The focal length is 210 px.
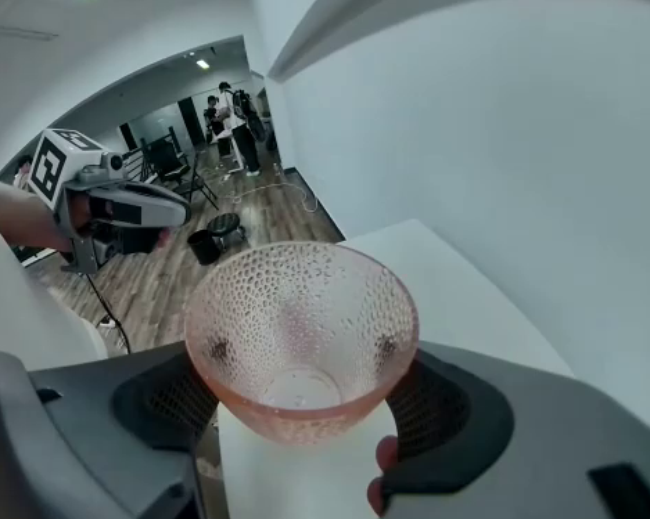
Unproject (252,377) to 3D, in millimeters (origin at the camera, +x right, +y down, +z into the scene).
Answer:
(-36, 62, 100)

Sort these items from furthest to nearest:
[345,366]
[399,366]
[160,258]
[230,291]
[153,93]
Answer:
[153,93] → [160,258] → [345,366] → [230,291] → [399,366]

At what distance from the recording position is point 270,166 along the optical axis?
139.40 inches

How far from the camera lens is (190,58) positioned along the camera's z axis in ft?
9.229

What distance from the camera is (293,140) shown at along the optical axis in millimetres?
2686

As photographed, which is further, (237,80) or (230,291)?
(237,80)

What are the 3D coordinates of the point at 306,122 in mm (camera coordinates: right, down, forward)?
(-147, -1250, 1682)

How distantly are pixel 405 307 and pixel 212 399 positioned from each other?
0.084m

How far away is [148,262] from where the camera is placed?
1881mm

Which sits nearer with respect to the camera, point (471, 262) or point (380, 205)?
point (471, 262)

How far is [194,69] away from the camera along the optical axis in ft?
9.850

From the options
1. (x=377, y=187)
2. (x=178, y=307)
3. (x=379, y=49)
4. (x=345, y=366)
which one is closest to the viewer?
(x=345, y=366)

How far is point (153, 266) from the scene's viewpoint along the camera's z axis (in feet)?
5.977

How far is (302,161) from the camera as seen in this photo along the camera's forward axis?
2.423 meters

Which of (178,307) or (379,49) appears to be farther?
(178,307)

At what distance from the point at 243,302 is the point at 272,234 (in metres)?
1.987

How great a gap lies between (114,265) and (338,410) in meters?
3.223

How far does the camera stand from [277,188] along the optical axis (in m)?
2.793

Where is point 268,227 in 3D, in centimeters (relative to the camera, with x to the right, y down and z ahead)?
(-58.2, -32.4, 208.8)

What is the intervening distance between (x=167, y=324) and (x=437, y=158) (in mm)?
1851

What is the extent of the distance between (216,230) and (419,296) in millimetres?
1840

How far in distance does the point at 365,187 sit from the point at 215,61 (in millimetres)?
5132

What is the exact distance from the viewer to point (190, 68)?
294.5 centimetres
